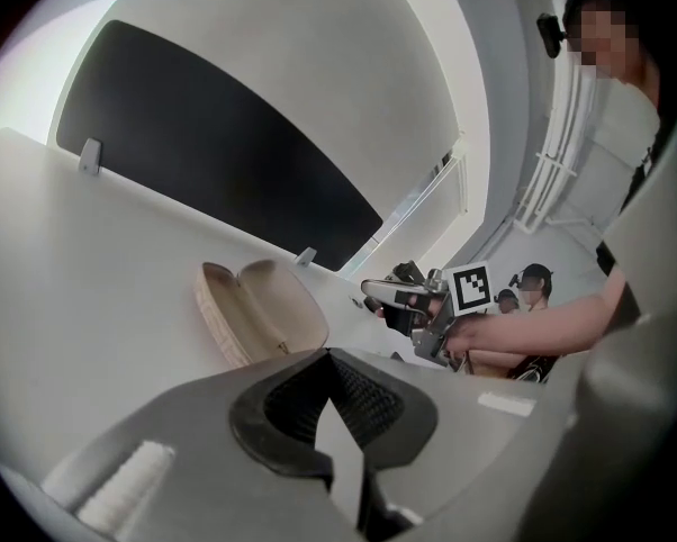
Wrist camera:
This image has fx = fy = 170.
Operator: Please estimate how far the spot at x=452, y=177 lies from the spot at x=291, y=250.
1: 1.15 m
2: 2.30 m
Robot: 1: 1.15 m
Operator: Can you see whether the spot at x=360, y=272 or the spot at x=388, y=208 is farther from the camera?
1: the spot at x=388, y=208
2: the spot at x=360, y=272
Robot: 2: the spot at x=360, y=272
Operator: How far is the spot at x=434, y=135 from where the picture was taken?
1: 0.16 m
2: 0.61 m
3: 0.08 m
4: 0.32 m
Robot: 2: 0.61 m
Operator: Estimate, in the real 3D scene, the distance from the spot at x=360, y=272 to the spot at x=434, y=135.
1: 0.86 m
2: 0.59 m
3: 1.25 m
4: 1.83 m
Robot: 1: 0.86 m
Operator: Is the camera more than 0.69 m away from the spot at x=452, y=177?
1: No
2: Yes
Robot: 2: Yes
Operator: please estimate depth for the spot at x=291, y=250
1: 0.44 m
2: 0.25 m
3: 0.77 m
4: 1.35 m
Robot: 1: 0.44 m
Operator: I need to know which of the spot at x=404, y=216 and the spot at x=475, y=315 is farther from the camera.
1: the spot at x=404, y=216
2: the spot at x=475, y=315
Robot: 1: the spot at x=404, y=216
